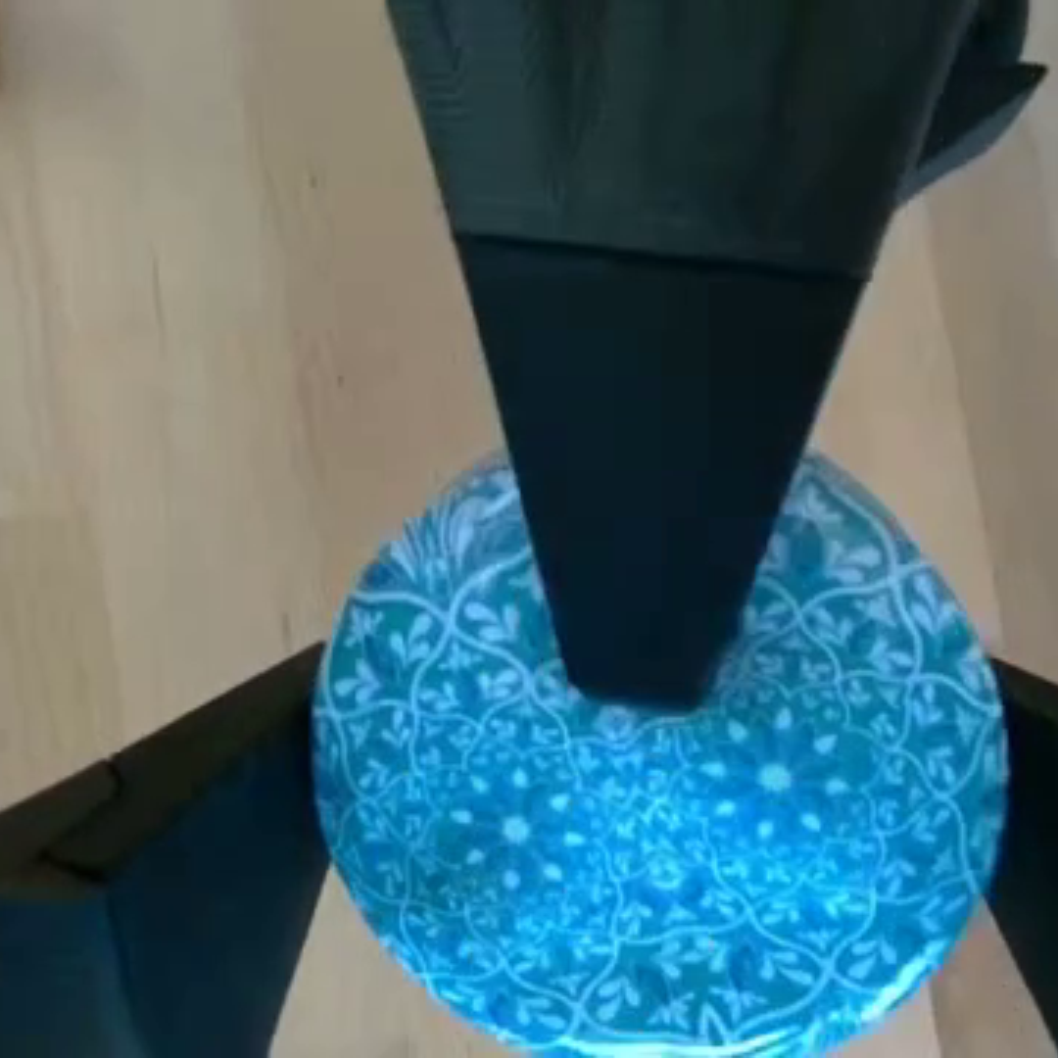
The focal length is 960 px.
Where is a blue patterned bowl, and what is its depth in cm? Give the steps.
Pixel: (656, 883)
Opposite edges: (315, 755), (1003, 755)
Size in the image = 1003 − 315 = 688 px
Real size ≈ 5.8 cm
Depth = focal length × real size / size in the image = 960 × 5.8 / 688 = 8.1 cm
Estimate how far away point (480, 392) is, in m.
0.236
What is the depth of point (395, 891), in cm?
8.2
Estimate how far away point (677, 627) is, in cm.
7.2
